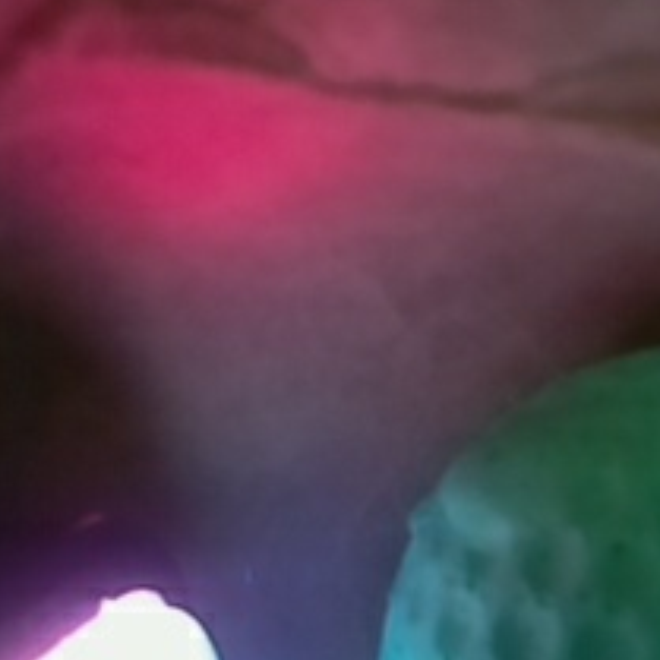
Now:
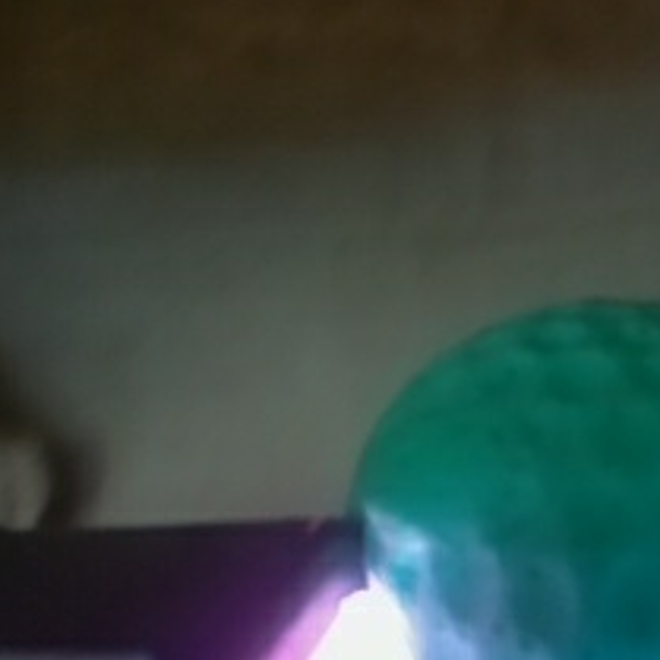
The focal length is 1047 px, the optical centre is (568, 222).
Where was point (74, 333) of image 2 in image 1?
out of view
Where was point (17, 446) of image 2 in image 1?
out of view
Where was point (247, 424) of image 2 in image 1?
out of view
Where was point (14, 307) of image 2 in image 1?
out of view
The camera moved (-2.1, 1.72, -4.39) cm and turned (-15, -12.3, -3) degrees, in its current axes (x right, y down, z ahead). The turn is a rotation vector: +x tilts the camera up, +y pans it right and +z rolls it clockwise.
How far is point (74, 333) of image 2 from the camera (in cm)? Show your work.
Same point in image 1: out of view, so can't triangulate
Depth by eye ≈ 11.3 cm
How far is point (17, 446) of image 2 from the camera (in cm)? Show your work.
Same point in image 1: out of view, so can't triangulate
Depth by eye ≈ 10.5 cm
